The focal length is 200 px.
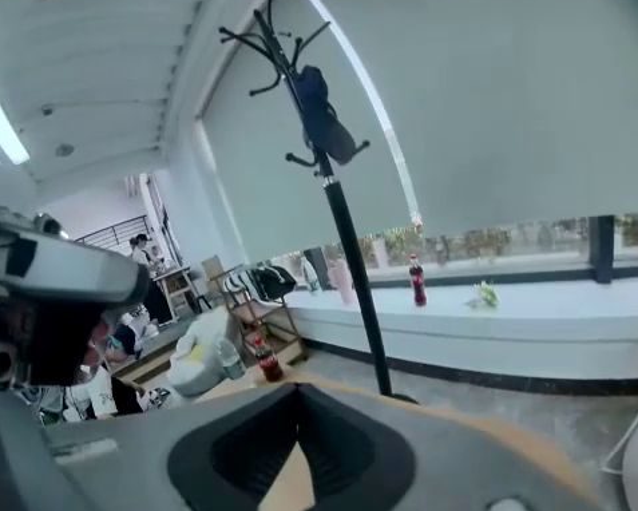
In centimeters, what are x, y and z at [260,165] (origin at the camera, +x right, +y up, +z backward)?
(-45.0, 72.1, -150.3)

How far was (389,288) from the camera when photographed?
1.241 meters

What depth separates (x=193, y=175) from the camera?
1950 millimetres

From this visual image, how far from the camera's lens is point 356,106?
0.950 metres

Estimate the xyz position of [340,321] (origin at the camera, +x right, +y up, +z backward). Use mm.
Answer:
(137, -408, -1205)

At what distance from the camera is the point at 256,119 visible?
1.377m

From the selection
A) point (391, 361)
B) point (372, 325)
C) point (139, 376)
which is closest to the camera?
point (372, 325)

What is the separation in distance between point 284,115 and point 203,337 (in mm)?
1909

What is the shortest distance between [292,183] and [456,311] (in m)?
1.222

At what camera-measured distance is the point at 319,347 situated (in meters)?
1.447

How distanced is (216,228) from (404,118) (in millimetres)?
1885

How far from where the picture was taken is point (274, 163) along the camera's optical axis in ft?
4.617

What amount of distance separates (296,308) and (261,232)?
75.1 cm

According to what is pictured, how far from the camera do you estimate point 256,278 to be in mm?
1216

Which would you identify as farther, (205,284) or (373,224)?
(205,284)

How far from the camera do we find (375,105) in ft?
2.931

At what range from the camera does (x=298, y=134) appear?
1210 millimetres

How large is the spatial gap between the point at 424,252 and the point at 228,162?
182.7 cm

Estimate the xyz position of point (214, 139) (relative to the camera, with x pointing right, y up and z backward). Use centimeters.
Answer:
(-102.6, 120.7, -178.0)

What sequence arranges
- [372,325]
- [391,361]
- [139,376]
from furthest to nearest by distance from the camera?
1. [139,376]
2. [391,361]
3. [372,325]

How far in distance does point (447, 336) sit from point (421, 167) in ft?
2.502

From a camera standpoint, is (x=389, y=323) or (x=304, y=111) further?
(x=389, y=323)

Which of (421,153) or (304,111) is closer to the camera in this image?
(304,111)
